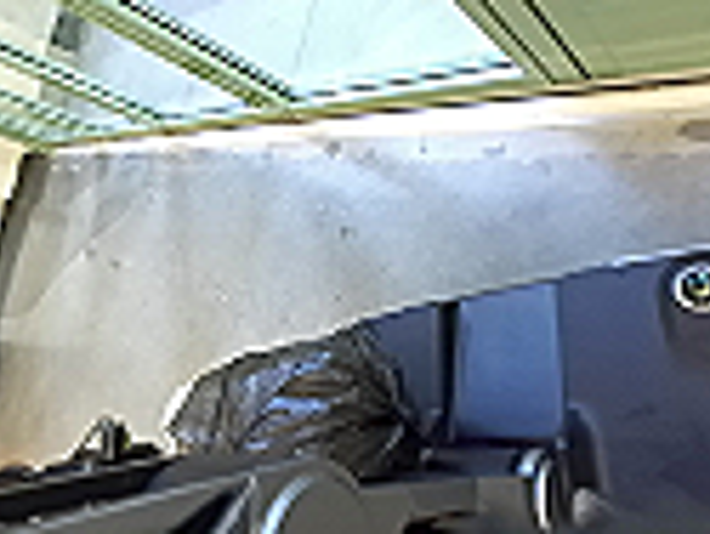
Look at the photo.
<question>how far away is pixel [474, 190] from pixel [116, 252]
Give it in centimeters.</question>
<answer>Around 198.2 cm.</answer>
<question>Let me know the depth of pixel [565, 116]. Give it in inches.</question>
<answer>Around 41.4 in.</answer>
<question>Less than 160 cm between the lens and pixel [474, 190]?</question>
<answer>Yes.</answer>
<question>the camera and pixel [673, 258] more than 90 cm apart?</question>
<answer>No.</answer>
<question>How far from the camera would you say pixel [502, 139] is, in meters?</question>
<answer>Around 1.144 m.</answer>
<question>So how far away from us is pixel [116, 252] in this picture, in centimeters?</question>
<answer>Around 251.5 cm.</answer>
